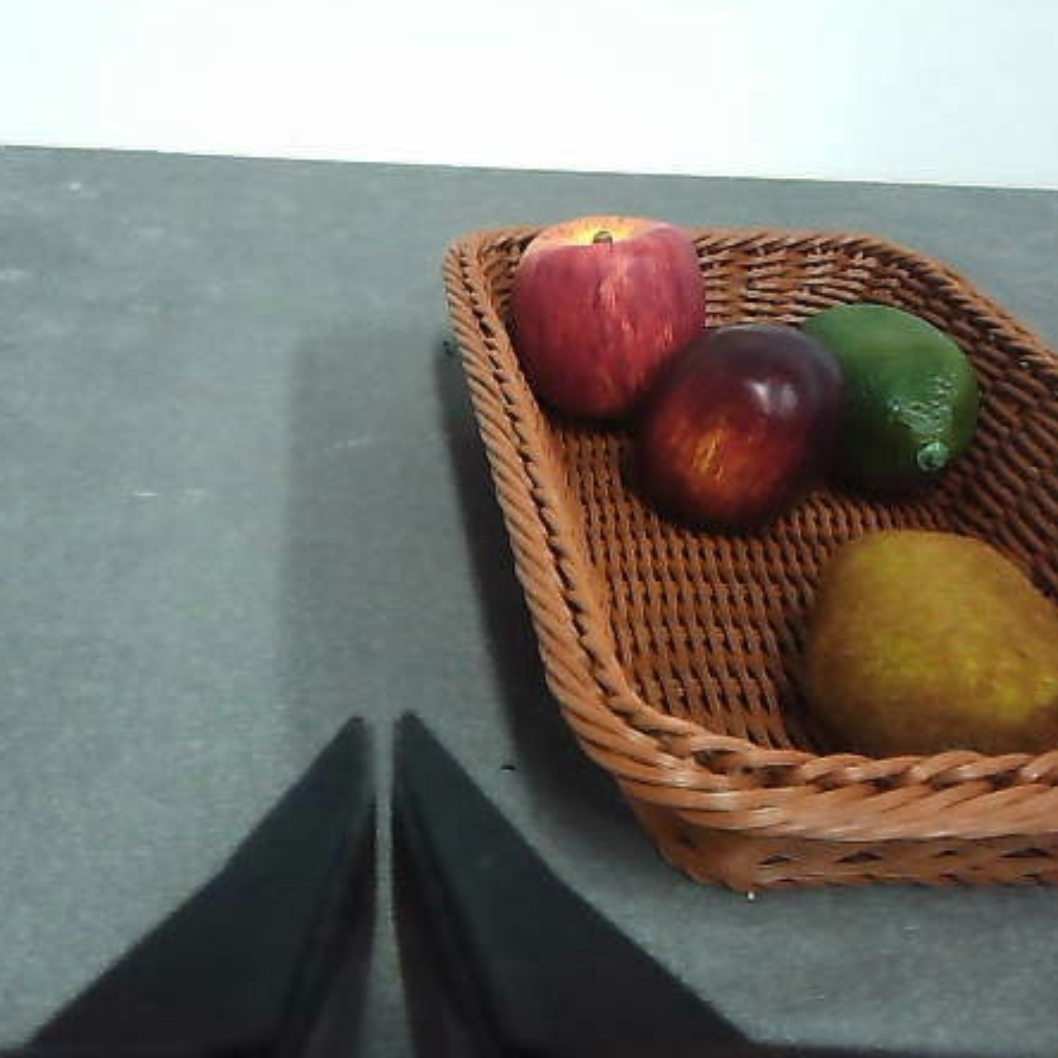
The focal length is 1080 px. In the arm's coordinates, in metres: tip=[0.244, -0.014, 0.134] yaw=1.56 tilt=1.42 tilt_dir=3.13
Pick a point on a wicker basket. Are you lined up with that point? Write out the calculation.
Wicker basket: pixel (608, 699)
Spot straight below the gripper: below the image
Error right in the image ≈ 0.043 m
Error up in the image ≈ 0.069 m
Image right, in the arm's axes = (cos(yaw), sin(yaw)) = (cos(1.56), sin(1.56)) = (0.011, 1.000)
Image up, in the arm's axes = (-sin(yaw), cos(yaw)) = (-1.000, 0.011)
Move = error right * image right + error up * image up = 0.043 * (0.011, 1.000) + 0.069 * (-1.000, 0.011) = (-0.069, 0.044) m
New position = tip + move = (0.244, -0.014) + (-0.069, 0.044) = (0.175, 0.030) m
Distance to move = sqrt((-0.069)^2 + 0.044^2) = 0.082 m
Lined up (within 0.02 m)? 0.082 >= 0.02, so no
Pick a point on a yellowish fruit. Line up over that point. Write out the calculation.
Yellowish fruit: pixel (932, 644)
Spot straight below the gripper: below the image
Error right in the image ≈ 0.123 m
Error up in the image ≈ 0.102 m
Image right, in the arm's axes = (cos(yaw), sin(yaw)) = (cos(1.56), sin(1.56)) = (0.011, 1.000)
Image up, in the arm's axes = (-sin(yaw), cos(yaw)) = (-1.000, 0.011)
Move = error right * image right + error up * image up = 0.123 * (0.011, 1.000) + 0.102 * (-1.000, 0.011) = (-0.101, 0.124) m
New position = tip + move = (0.244, -0.014) + (-0.101, 0.124) = (0.143, 0.110) m
Distance to move = sqrt((-0.101)^2 + 0.124^2) = 0.160 m
Lined up already (within 0.02 m)? 0.160 >= 0.02, so no
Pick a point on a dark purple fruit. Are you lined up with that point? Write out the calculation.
Dark purple fruit: pixel (735, 420)
Spot straight below the gripper: below the image
Error right in the image ≈ 0.104 m
Error up in the image ≈ 0.197 m
Image right, in the arm's axes = (cos(yaw), sin(yaw)) = (cos(1.56), sin(1.56)) = (0.011, 1.000)
Image up, in the arm's axes = (-sin(yaw), cos(yaw)) = (-1.000, 0.011)
Move = error right * image right + error up * image up = 0.104 * (0.011, 1.000) + 0.197 * (-1.000, 0.011) = (-0.196, 0.106) m
New position = tip + move = (0.244, -0.014) + (-0.196, 0.106) = (0.048, 0.092) m
Distance to move = sqrt((-0.196)^2 + 0.106^2) = 0.223 m
Lined up (within 0.02 m)? 0.223 >= 0.02, so no
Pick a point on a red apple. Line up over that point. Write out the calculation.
Red apple: pixel (608, 308)
Spot straight below the gripper: below the image
Error right in the image ≈ 0.075 m
Error up in the image ≈ 0.255 m
Image right, in the arm's axes = (cos(yaw), sin(yaw)) = (cos(1.56), sin(1.56)) = (0.011, 1.000)
Image up, in the arm's axes = (-sin(yaw), cos(yaw)) = (-1.000, 0.011)
Move = error right * image right + error up * image up = 0.075 * (0.011, 1.000) + 0.255 * (-1.000, 0.011) = (-0.254, 0.078) m
New position = tip + move = (0.244, -0.014) + (-0.254, 0.078) = (-0.010, 0.064) m
Distance to move = sqrt((-0.254)^2 + 0.078^2) = 0.266 m
Lined up already (within 0.02 m)? 0.266 >= 0.02, so no
